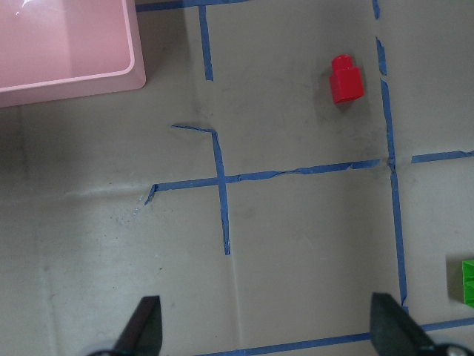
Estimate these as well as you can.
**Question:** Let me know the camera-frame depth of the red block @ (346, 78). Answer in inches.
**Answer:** 17.3

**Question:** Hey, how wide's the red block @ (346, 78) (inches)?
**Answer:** 1.5

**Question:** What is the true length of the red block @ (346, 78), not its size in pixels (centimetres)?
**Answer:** 6.2

